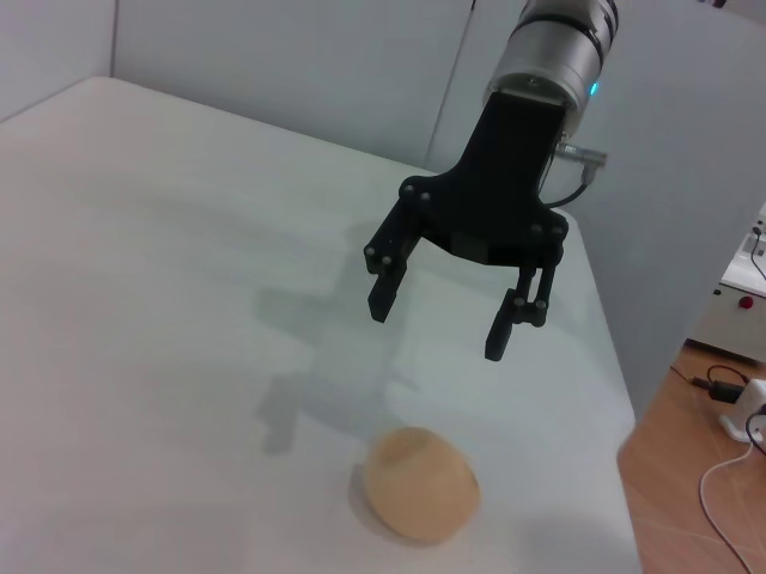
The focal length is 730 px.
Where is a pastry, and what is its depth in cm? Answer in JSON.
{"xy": [421, 484], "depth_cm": 38.5}
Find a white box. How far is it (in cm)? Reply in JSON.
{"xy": [747, 299], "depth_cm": 187.7}
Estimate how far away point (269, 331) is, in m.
0.517
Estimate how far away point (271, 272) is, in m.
0.584
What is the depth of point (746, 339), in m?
1.939
